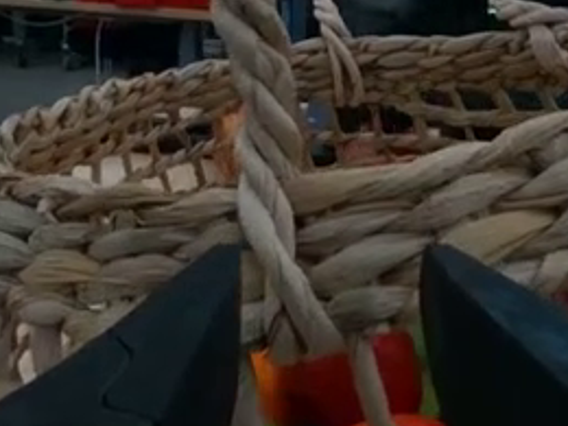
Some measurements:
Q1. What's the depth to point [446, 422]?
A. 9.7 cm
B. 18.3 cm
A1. A.

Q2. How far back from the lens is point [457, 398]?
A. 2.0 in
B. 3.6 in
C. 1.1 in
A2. B.

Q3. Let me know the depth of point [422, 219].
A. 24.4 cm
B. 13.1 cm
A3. B.

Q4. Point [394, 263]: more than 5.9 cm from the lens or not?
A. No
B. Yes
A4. B.

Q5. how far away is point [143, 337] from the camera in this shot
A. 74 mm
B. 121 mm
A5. A.

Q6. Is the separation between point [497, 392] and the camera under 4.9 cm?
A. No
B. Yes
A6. A.

